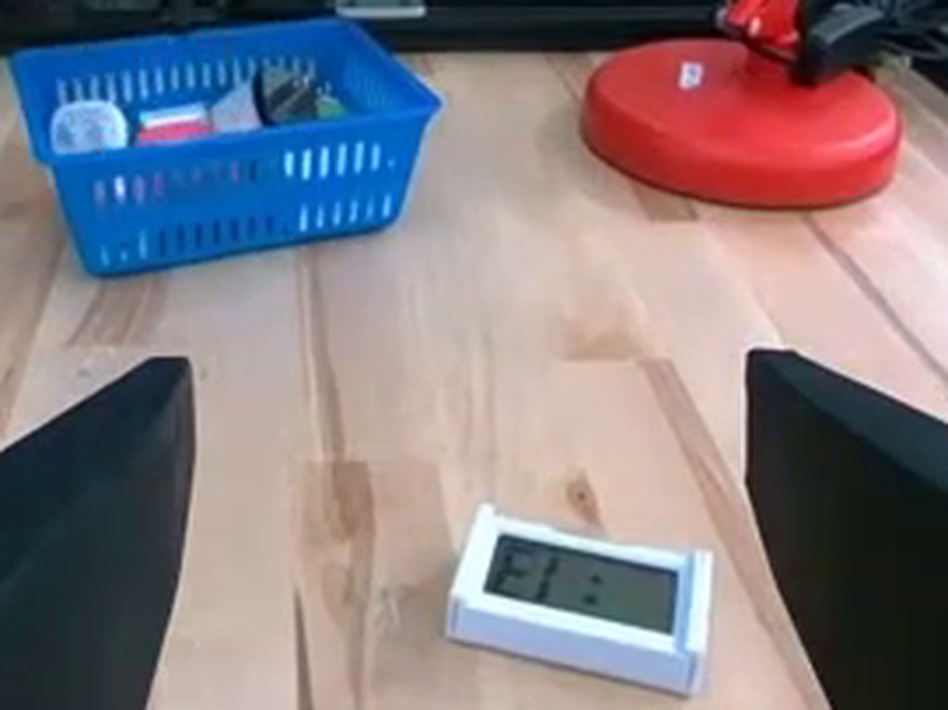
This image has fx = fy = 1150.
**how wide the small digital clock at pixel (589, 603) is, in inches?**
1.3 in

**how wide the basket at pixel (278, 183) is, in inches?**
5.6 in

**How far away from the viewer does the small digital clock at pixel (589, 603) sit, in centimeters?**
28.0 cm

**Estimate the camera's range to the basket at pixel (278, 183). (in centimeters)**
42.9 cm

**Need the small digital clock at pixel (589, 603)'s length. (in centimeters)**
6.1 cm

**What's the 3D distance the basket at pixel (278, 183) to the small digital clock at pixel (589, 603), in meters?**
0.205 m

